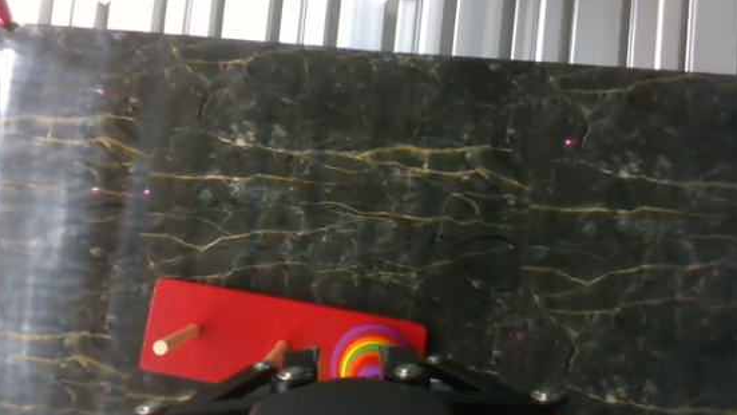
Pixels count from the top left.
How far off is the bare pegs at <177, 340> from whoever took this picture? 353 mm
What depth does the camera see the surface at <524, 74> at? 408 mm
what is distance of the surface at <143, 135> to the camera 411 mm
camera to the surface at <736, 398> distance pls 399 mm
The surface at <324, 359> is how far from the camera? 392 mm
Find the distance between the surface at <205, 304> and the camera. 397 mm
